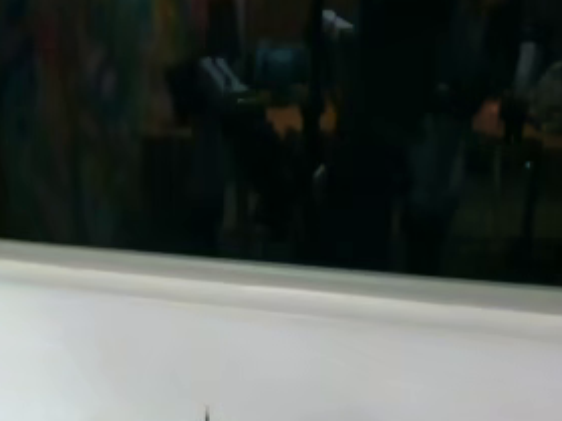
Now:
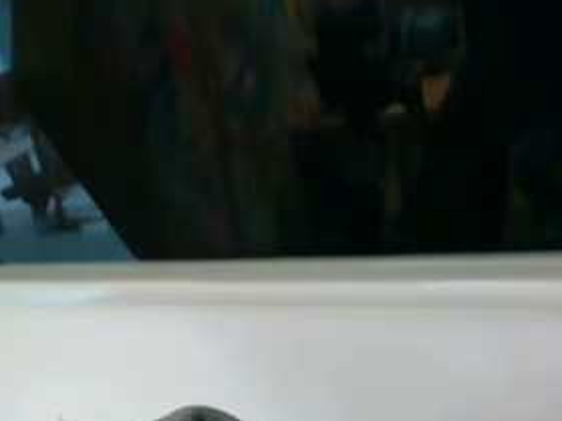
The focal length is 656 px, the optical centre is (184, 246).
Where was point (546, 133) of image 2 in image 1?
[366, 174]
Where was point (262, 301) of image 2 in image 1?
[97, 294]
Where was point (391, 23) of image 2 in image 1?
[248, 50]
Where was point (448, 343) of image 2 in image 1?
[262, 352]
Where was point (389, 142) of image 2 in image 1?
[233, 159]
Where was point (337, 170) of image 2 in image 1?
[183, 178]
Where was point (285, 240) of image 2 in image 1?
[126, 239]
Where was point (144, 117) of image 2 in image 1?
[1, 97]
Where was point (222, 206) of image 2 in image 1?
[69, 197]
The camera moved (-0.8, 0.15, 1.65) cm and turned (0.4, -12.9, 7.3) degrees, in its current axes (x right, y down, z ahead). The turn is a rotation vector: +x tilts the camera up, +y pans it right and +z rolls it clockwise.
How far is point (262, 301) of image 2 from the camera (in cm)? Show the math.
Match in image 1: (97, 294)
Lens distortion: small
Corrected for the turn = (97, 294) rotated by (-0.4, 12.9, -7.3) degrees = (252, 300)
Disparity in x = 252 − 262 = -10 px
Pixels from centre = 252 − 184 = 68 px
Depth = (focal length × move right − pixels from centre × move ahead) / disparity = (656 × (-0.8) − 68 × 1.65) / (-10) = (-524.8 − 112.2) / (-10) = -637 / (-10) = 63.7 cm
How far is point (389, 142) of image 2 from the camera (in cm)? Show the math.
Match in image 1: (233, 159)
Lens distortion: small
Corrected for the turn = (233, 159) rotated by (-0.4, 12.9, -7.3) degrees = (374, 145)
Disparity in x = 374 − 389 = -15 px
Pixels from centre = 374 − 184 = 190 px
Depth = (focal length × move right − pixels from centre × move ahead) / disparity = (656 × (-0.8) − 190 × 1.65) / (-15) = (-524.8 − 313.5) / (-15) = -838.3 / (-15) = 55.9 cm
